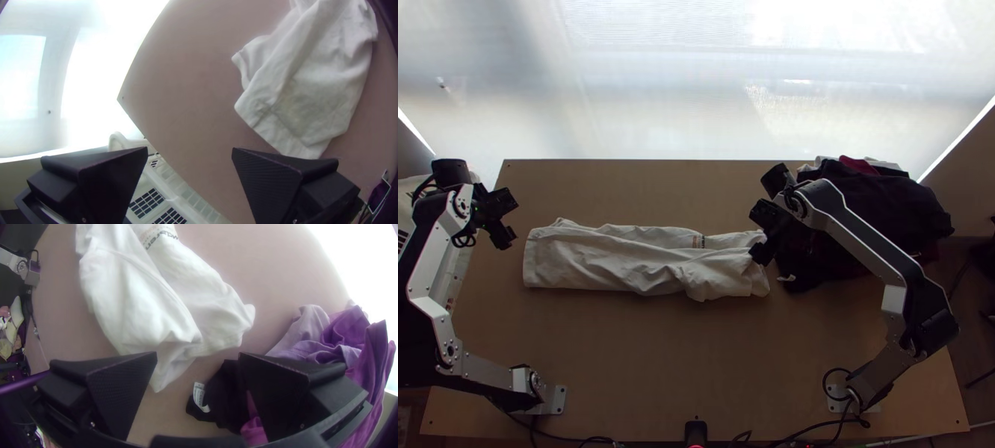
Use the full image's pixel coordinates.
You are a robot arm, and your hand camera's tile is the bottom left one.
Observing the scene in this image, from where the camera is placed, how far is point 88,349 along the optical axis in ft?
0.69

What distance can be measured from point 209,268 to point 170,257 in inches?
1.98

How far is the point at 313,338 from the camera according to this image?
0.488 ft

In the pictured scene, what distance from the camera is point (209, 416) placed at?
0.18 meters

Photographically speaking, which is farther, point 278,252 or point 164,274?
point 278,252

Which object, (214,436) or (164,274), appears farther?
(214,436)

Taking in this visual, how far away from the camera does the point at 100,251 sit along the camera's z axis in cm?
14.1

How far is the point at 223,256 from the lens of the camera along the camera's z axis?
0.21m

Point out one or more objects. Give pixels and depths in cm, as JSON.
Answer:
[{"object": "white tag", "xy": [200, 394], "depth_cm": 19.1}]

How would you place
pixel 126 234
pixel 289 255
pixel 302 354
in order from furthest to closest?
1. pixel 289 255
2. pixel 126 234
3. pixel 302 354

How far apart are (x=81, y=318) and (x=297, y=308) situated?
1.332ft

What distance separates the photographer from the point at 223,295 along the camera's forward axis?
0.532 ft

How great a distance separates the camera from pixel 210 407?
0.17 metres

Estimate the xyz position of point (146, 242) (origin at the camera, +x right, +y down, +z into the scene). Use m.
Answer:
(-0.074, -0.106, 0.166)

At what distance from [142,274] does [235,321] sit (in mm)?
111

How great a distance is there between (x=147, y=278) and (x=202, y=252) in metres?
0.11

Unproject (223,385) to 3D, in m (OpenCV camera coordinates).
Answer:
(0.032, 0.090, 0.178)

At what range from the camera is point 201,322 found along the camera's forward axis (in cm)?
16.1
